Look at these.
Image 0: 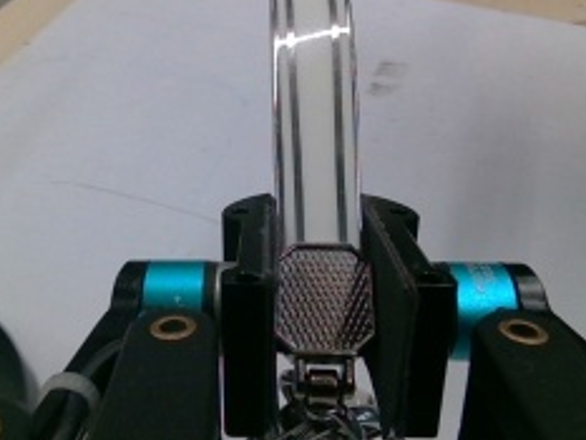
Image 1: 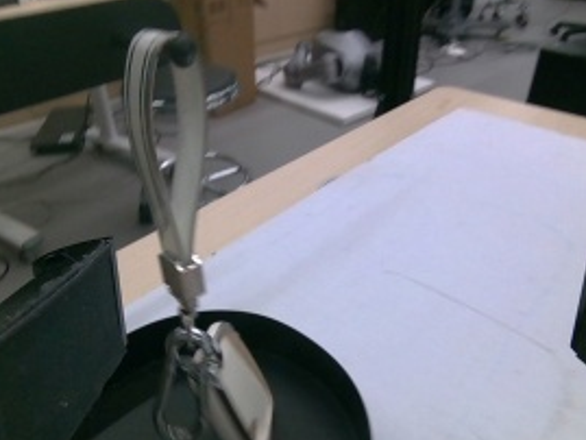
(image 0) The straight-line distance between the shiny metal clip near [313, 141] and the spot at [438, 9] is 475 mm.
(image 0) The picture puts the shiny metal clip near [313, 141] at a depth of 92 mm.
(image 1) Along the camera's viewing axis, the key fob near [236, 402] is 203 mm out.
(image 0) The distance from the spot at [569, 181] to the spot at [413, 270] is 340 mm.
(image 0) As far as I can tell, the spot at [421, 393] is 79 mm from the camera.
